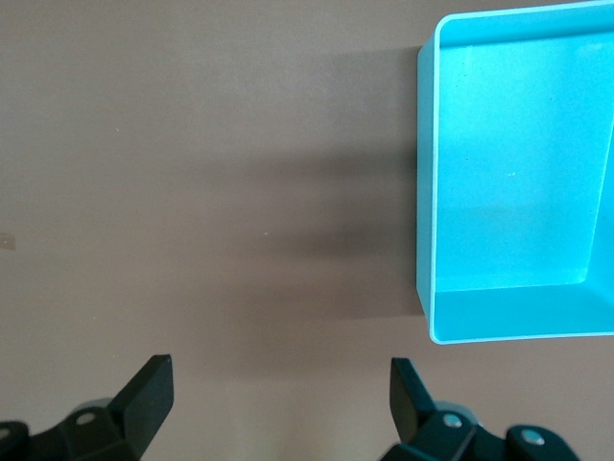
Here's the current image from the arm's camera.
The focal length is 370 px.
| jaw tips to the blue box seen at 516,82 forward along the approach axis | 0.269m |
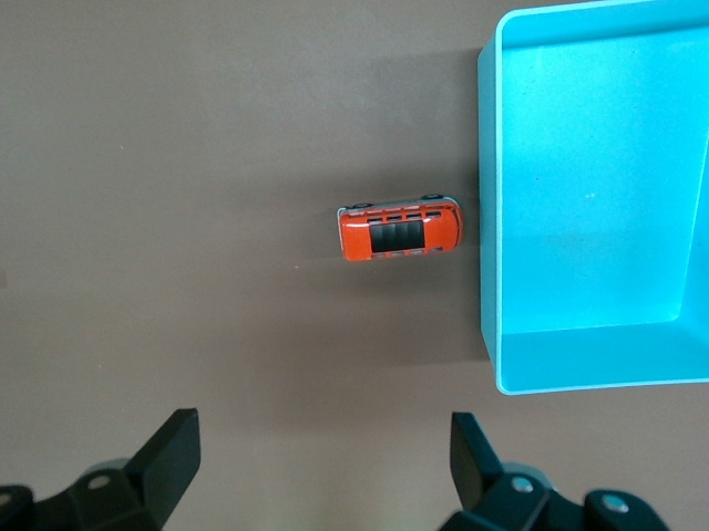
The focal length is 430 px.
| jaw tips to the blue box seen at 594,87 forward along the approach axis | 0.263m |
